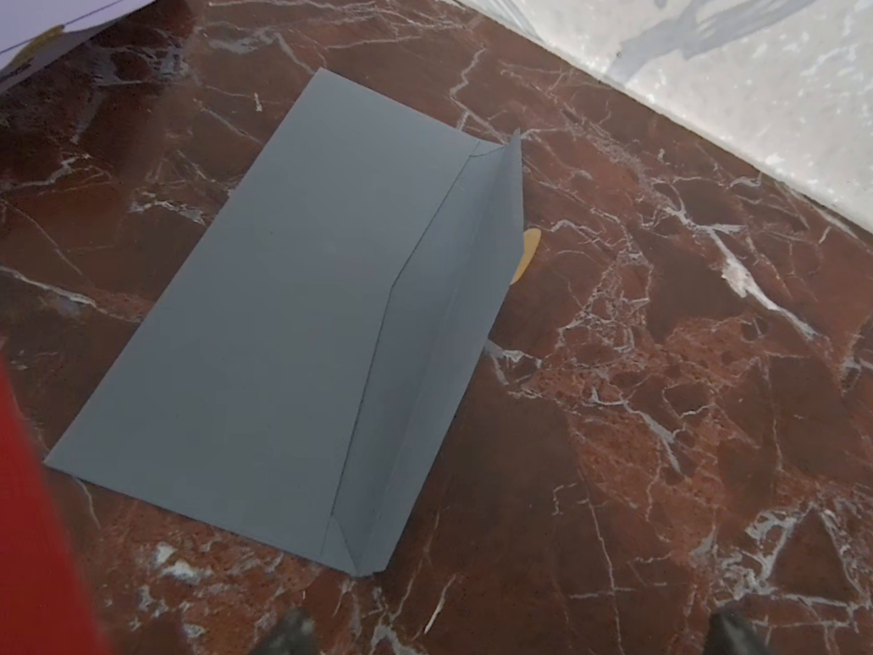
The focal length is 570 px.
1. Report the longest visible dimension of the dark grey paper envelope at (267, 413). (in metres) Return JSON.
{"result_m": 0.215}
